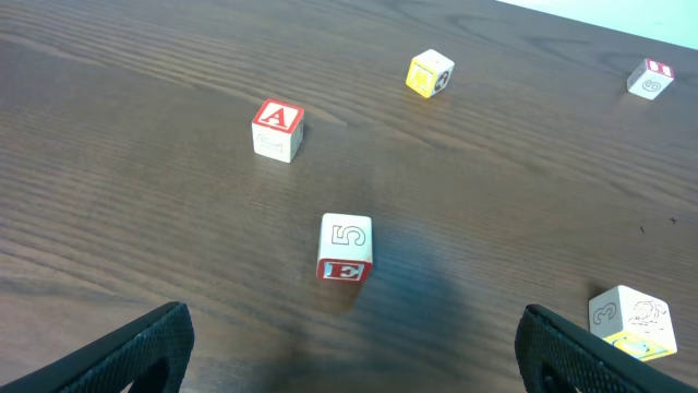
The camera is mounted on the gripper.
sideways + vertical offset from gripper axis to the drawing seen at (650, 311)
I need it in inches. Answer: 7.0 to the right, 3.1 down
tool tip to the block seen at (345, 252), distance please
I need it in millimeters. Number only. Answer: 103
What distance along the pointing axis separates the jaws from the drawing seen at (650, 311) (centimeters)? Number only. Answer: 8.6
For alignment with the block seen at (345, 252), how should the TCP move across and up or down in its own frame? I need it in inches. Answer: 0.1 to the left, 1.7 down
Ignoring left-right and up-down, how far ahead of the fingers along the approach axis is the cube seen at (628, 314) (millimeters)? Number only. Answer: 83
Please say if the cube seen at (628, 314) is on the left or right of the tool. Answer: right
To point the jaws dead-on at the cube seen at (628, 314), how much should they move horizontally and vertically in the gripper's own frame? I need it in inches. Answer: 6.4 to the right, 3.1 down
